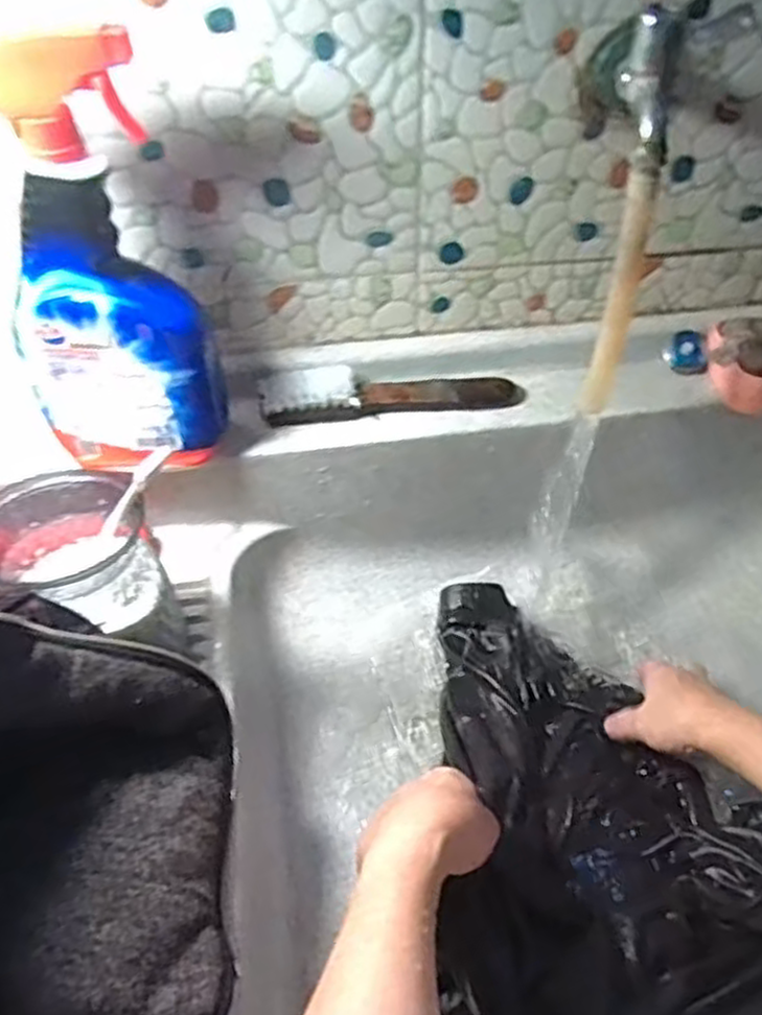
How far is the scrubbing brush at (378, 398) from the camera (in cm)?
63.0
